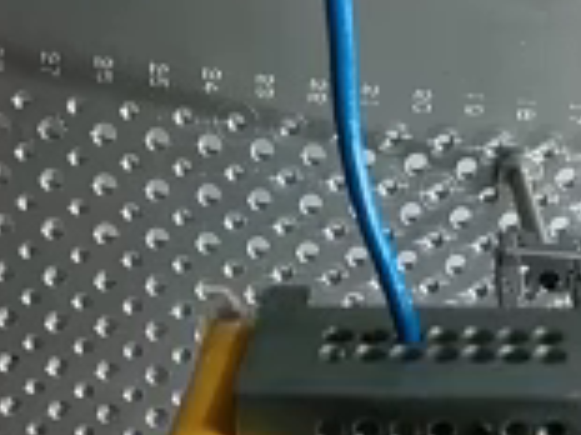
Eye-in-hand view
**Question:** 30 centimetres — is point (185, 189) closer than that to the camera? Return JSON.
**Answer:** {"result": false}

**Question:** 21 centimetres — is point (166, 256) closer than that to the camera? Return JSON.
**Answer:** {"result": false}

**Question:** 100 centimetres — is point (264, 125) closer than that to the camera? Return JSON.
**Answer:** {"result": true}

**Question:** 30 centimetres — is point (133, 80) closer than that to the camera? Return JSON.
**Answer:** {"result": false}

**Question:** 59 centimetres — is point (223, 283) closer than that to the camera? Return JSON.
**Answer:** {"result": true}

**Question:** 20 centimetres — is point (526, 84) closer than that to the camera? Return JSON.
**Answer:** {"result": false}

